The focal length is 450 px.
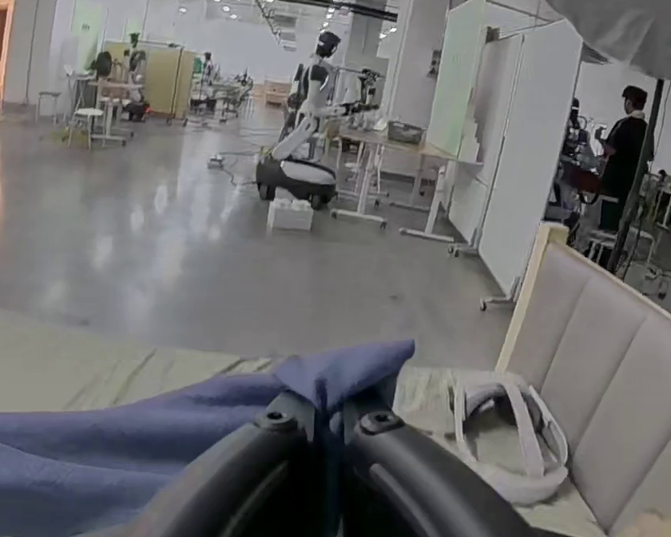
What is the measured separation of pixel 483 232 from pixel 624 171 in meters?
1.344

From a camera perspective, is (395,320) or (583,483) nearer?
(583,483)

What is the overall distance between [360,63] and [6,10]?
5489 millimetres

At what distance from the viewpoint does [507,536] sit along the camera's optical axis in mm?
58

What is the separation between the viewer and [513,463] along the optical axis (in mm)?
696

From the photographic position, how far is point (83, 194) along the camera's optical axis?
3262 millimetres

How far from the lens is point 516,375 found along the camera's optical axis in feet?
2.850

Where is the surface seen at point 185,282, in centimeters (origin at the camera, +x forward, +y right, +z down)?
(229.1, -77.6, 8.4)

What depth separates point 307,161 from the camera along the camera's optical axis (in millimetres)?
3947

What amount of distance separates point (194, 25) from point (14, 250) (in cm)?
521.4

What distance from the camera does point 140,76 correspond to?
5.906m

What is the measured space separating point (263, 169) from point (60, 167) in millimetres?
2020

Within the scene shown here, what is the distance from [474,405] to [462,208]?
10.587 ft

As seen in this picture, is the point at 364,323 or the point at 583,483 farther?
the point at 364,323

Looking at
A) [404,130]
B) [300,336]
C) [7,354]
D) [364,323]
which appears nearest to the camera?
[7,354]

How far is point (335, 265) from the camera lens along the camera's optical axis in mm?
2867

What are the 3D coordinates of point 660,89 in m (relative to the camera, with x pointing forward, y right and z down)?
(0.971, 0.895, -0.455)

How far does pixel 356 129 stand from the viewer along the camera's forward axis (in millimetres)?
3875

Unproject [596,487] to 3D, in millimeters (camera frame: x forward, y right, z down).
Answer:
(639, 433, 381)

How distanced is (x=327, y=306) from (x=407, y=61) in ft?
12.772

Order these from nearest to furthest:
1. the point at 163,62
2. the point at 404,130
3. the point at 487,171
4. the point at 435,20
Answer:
the point at 487,171 → the point at 404,130 → the point at 435,20 → the point at 163,62

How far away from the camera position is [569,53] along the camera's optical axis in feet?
6.914

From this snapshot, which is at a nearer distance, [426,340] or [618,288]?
[618,288]
